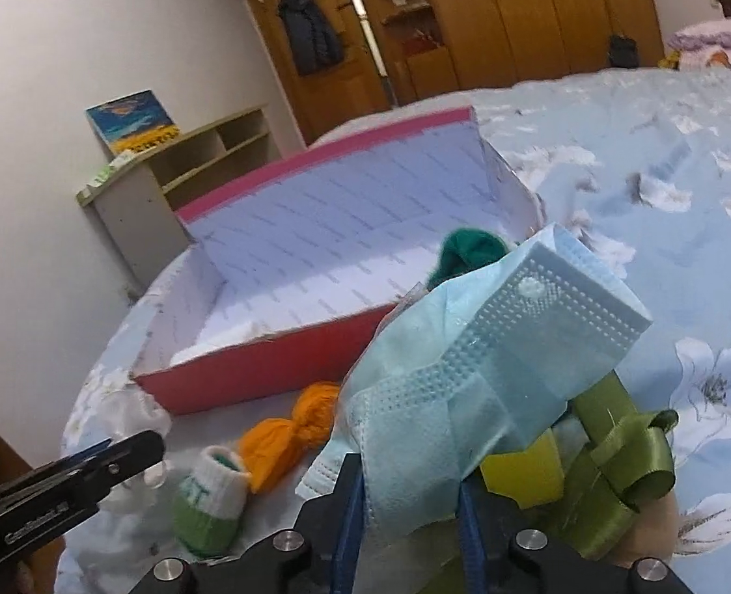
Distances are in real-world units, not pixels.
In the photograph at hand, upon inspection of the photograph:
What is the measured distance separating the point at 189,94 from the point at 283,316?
2.397m

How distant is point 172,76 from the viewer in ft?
6.316

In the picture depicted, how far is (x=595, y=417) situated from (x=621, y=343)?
0.192 feet

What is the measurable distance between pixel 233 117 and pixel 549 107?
5.256 ft

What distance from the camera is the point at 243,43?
270.3 cm

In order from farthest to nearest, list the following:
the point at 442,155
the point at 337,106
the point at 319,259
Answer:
the point at 337,106
the point at 319,259
the point at 442,155

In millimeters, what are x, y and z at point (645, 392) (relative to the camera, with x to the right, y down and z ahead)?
(121, 38, 140)

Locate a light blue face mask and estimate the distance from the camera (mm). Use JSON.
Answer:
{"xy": [477, 367], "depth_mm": 97}

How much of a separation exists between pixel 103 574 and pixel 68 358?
1.372 meters

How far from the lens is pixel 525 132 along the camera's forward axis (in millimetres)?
528

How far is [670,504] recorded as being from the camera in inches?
3.40

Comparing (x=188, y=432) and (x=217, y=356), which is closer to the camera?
(x=217, y=356)

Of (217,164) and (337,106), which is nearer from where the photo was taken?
(217,164)

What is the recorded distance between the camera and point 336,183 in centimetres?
32.9

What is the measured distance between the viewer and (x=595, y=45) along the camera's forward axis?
2.114 metres

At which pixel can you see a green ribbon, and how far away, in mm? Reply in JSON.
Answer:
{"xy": [620, 471], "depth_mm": 97}

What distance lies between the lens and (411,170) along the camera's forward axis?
0.316m

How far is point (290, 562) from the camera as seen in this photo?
0.065 m

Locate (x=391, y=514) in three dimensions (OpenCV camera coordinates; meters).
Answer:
(0.006, 0.059, 0.099)
